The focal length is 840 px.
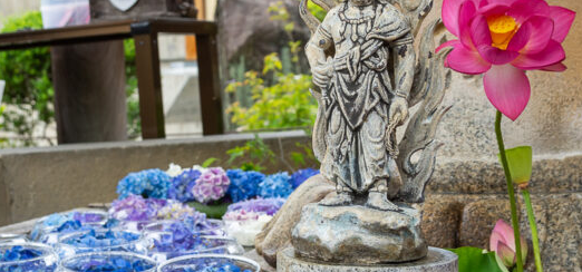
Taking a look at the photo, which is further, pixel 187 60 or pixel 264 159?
pixel 187 60

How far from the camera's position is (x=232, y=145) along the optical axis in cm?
441

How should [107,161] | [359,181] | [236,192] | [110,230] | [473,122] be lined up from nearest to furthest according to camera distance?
[359,181] < [473,122] < [110,230] < [236,192] < [107,161]

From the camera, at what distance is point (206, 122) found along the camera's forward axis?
4.76 m

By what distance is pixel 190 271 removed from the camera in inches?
78.9

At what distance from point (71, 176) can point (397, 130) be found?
3132 millimetres

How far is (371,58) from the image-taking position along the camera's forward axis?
136cm

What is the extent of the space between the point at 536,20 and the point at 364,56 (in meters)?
0.29

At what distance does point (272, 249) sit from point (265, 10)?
7.04 m

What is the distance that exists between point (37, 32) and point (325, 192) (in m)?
2.58

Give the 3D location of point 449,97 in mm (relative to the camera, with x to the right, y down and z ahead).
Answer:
(422, -102, 2247)

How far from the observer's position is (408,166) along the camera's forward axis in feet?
4.61

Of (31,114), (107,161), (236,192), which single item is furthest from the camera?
(31,114)

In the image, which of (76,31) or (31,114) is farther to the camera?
(31,114)

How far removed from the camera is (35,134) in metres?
10.6

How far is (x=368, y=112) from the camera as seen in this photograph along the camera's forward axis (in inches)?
53.1

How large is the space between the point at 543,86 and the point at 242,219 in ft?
4.12

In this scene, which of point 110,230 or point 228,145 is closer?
point 110,230

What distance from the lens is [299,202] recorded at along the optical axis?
8.18 feet

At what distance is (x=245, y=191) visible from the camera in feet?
11.9

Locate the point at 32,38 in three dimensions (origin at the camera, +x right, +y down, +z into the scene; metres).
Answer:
(-1.39, -0.52, 4.47)

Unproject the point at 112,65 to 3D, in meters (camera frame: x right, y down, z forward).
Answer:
(-1.13, -0.45, 5.28)

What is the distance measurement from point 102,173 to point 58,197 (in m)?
0.26
